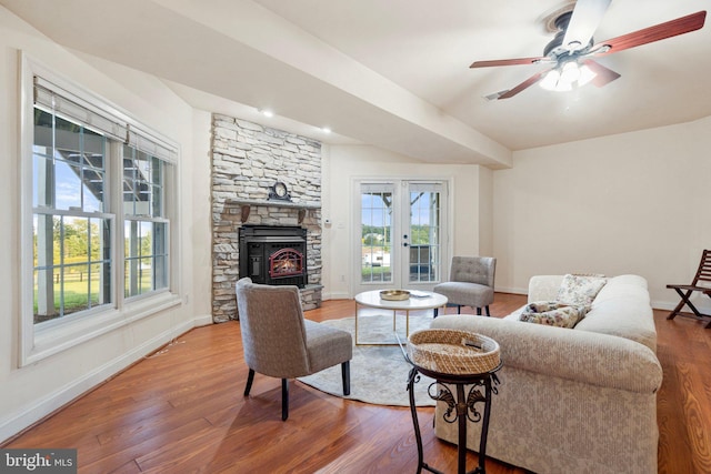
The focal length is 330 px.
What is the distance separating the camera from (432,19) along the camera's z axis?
2.34 m

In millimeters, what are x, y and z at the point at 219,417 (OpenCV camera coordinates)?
(-850, 1131, 2088)

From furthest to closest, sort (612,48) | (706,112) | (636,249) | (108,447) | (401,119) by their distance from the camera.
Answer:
(636,249) > (706,112) > (401,119) > (612,48) > (108,447)

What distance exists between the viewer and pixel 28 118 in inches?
78.7

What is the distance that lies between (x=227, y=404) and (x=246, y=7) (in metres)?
2.62

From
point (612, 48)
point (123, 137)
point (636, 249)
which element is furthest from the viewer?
point (636, 249)

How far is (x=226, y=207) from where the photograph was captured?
4.26 meters

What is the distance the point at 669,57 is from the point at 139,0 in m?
3.99

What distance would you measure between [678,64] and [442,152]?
2556mm

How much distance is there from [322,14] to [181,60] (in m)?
1.04

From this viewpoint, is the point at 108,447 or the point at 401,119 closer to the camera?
the point at 108,447

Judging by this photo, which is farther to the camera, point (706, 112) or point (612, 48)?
point (706, 112)

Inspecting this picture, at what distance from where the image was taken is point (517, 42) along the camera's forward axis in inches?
103

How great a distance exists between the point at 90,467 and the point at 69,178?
76.6 inches

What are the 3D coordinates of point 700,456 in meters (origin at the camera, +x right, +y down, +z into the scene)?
(1.76, 1.12, 1.70)

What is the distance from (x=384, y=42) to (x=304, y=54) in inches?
25.3

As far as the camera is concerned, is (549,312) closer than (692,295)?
Yes

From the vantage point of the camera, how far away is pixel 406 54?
9.19 ft

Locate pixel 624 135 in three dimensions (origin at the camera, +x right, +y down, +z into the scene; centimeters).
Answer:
(401, -150, 497)

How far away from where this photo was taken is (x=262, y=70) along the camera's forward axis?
250 centimetres

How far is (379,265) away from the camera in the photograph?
5.78 meters

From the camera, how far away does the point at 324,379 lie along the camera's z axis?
8.60 ft

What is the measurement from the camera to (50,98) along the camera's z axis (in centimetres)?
216
